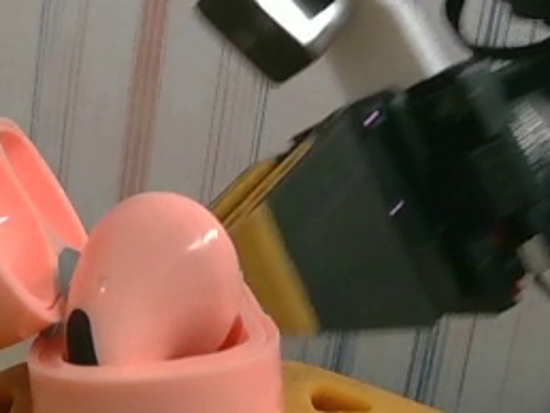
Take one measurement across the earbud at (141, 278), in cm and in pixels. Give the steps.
Real size ~ 1.5 cm
Endpoints: (72, 281), (240, 274)
Size in pixels = sqrt((240 - 72)**2 + (281 - 274)**2) = 168 px
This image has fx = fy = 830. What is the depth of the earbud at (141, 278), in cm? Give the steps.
Depth = focal length * real size / size in pixels = 830 * 1.5 / 168 = 7.4 cm
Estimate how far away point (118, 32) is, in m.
0.811
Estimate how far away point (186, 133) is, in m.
0.795
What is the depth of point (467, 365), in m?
0.713
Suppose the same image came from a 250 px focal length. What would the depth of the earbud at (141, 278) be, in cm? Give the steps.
Depth = focal length * real size / size in pixels = 250 * 1.5 / 168 = 2.2 cm
